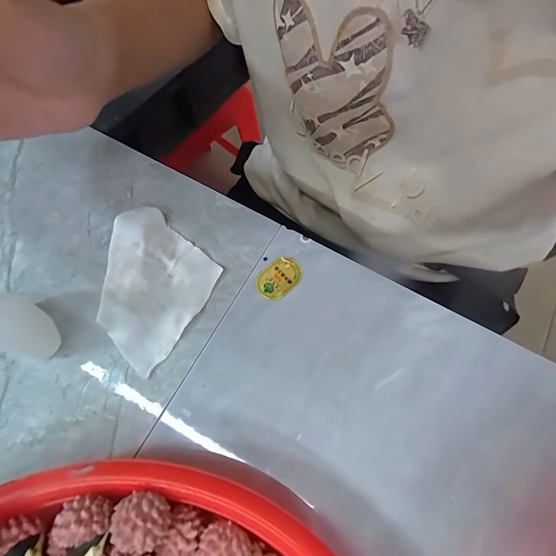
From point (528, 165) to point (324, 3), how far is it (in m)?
0.145

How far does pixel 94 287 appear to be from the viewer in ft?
0.622

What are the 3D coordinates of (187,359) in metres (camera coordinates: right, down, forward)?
(-0.046, 0.042, 0.177)

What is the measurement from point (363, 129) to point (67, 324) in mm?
224

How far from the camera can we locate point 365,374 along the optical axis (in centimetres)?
17.6

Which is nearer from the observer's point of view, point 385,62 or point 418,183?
point 385,62

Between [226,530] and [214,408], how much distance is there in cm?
5.1

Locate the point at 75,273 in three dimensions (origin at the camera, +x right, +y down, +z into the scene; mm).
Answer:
(-111, -3, 191)

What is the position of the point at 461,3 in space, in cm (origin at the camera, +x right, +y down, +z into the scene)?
(8.4, -12.6, 15.9)

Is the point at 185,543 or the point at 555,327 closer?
the point at 185,543

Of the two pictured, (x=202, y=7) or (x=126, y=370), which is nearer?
(x=126, y=370)

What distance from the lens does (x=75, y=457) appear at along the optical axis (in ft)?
0.520

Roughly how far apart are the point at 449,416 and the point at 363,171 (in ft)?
0.636

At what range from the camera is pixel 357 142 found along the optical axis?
0.863 ft

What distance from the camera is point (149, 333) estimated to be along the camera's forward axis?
0.177 metres

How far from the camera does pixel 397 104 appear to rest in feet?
0.693

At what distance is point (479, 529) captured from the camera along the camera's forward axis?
0.154 m

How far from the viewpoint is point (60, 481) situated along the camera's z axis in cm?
13.2

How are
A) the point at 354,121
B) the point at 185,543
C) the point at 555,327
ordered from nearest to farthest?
the point at 185,543 → the point at 354,121 → the point at 555,327

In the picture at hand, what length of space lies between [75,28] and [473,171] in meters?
0.226

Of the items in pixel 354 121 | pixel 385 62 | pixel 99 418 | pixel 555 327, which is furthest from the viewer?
pixel 555 327

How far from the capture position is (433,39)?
0.174 m

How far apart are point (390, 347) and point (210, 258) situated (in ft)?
0.357
